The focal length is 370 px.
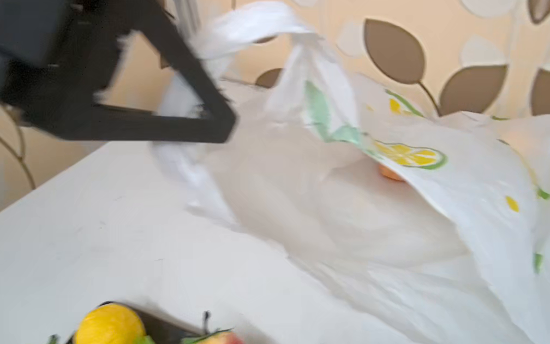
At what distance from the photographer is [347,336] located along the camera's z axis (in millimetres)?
321

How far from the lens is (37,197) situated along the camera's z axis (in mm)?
537

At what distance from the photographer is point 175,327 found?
0.324 meters

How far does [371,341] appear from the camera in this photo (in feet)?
1.030

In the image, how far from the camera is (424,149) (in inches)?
11.55

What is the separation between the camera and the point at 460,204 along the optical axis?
23.5 cm

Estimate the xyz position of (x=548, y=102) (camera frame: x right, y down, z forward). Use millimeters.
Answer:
(343, -81, 484)

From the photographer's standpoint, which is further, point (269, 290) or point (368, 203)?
point (368, 203)

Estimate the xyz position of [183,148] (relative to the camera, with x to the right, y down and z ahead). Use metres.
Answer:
(-0.044, -0.010, 0.177)

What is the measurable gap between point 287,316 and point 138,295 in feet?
0.532

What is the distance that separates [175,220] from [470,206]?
33.8 centimetres

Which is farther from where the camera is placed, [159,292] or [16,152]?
[16,152]

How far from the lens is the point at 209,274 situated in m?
0.389

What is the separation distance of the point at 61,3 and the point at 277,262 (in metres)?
0.322

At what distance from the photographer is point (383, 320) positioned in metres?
0.328

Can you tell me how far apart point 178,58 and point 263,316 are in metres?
0.256

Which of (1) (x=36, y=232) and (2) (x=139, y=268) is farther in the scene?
(1) (x=36, y=232)

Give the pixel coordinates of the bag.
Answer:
[518, 245]
